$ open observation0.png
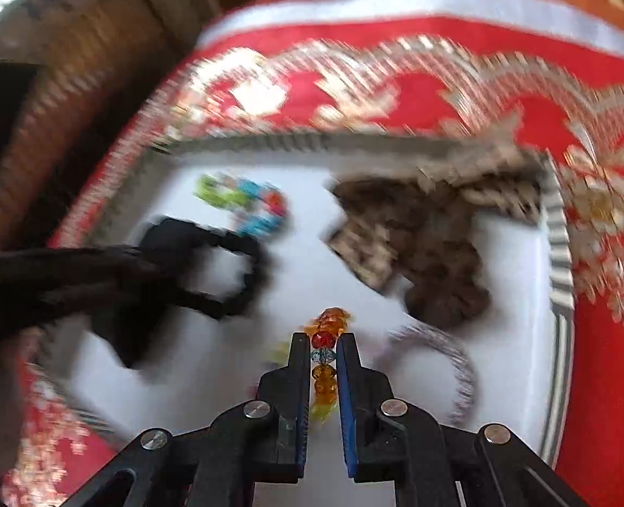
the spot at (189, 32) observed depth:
0.541 m.
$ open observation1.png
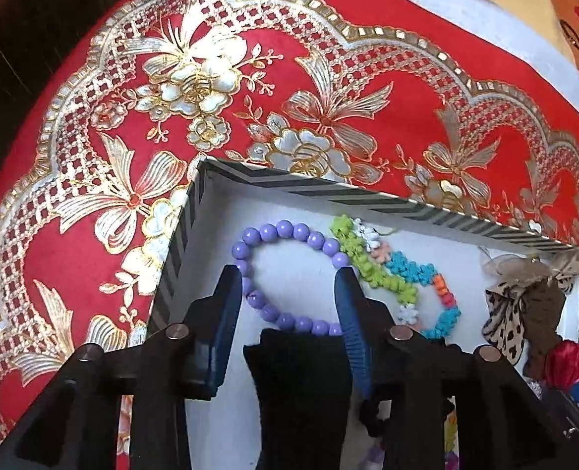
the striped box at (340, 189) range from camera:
0.143 m.
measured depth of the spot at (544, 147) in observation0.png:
0.197 m.
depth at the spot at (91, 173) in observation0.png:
0.464 m.
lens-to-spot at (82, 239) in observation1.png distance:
0.146 m.
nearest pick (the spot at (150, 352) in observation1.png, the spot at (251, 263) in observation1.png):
The spot at (150, 352) in observation1.png.
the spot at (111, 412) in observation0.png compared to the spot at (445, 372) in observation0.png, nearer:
The spot at (445, 372) in observation0.png.
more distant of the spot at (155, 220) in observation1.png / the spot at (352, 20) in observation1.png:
The spot at (352, 20) in observation1.png.
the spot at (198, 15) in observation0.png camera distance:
0.538 m.
